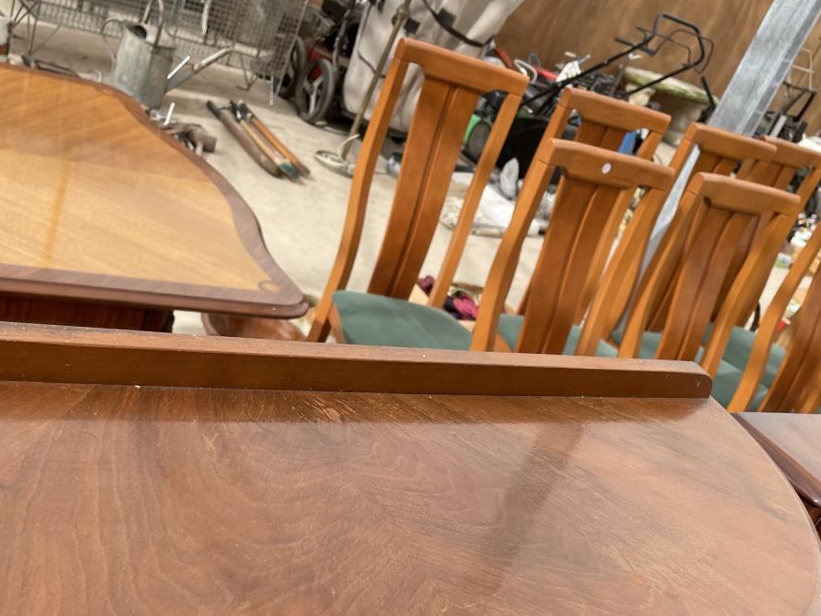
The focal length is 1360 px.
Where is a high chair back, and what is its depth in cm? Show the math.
Pixel: (421, 168)
Edge pixels: (320, 340), (472, 59)
Size in the image = √((472 - 320)² + (340 - 59)²) = 319 px
Real size ≈ 58.5 cm
Distance = focal length · real size / size in the image = 1360 · 58.5 / 319 = 249.4 cm
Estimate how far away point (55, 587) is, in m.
1.169
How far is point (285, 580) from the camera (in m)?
1.234
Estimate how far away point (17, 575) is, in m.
1.170
